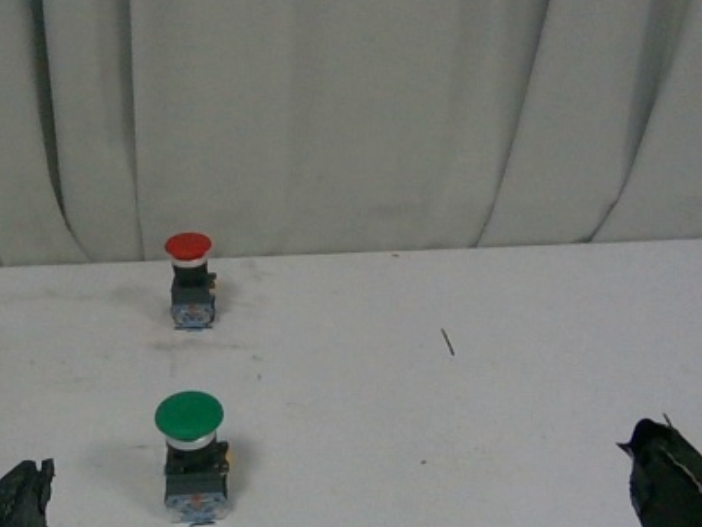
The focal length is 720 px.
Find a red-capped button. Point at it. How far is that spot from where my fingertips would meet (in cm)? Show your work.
Where the fingertips would meet: at (310, 463), depth ≈ 10.0 cm
Red-capped button: at (186, 248), depth ≈ 58.1 cm
Forward = object depth − fingertip depth = 58.1 − 10.0 = 48.1 cm
Right of the fingertips ≈ -6.2 cm
Down from the fingertips ≈ -6.6 cm
Total distance = √(forward² + right² + down²) = √(48.1² + (-6.2)² + (-6.6)²) = 48.9 cm
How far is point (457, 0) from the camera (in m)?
0.562
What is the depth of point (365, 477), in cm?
45.8
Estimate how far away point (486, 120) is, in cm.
63.0
